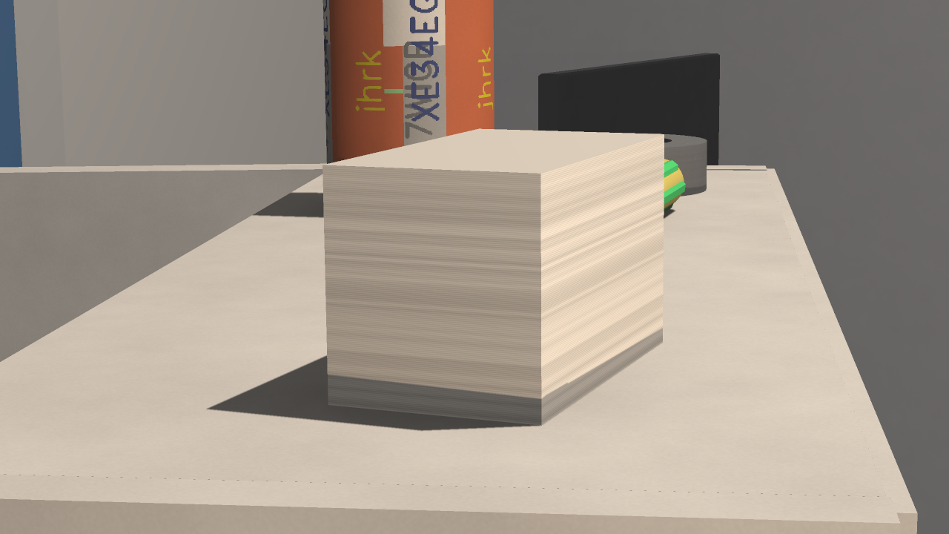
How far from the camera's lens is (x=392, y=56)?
0.612 metres

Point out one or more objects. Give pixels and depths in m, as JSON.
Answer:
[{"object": "block", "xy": [492, 271], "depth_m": 0.342}]

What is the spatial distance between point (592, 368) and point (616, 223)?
1.27 inches

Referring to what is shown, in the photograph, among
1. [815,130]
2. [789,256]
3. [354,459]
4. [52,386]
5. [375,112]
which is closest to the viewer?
[354,459]

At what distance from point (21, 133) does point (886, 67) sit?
165.8 cm

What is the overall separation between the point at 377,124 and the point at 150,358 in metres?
0.227

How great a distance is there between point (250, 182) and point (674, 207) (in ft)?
0.728

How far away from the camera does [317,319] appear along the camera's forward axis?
44.8 cm

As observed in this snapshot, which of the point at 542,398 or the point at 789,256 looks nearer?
the point at 542,398

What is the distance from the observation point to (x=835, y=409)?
0.353 metres

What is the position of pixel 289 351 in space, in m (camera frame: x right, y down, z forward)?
(-0.043, 0.020, 0.411)

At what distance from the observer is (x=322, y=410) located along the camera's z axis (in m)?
0.356

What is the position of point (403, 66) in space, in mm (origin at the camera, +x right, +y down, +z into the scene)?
(-24, -69, 612)

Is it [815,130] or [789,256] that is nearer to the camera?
[789,256]

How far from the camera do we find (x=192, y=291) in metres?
0.489

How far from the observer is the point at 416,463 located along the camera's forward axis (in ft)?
1.043

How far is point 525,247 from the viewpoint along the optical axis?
1.110 feet

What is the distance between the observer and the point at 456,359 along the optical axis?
348mm
